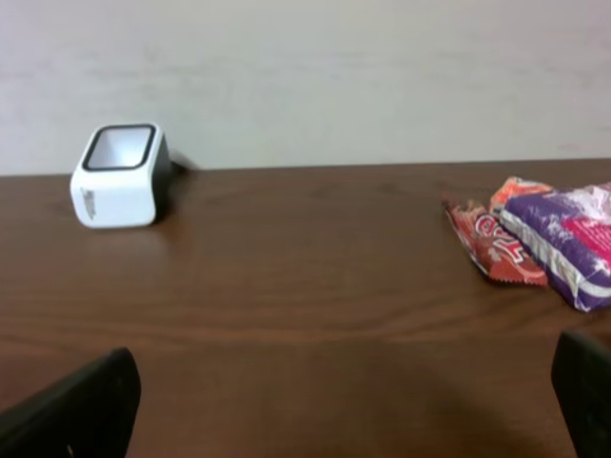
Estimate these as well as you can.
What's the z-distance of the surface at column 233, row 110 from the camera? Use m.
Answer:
~0.580 m
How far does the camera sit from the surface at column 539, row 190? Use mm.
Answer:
~454 mm
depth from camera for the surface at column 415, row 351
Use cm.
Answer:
~30.8 cm
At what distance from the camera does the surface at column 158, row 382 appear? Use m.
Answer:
~0.302 m
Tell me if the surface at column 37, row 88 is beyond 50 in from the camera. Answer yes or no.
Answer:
no
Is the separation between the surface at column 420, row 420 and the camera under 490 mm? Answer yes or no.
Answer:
yes
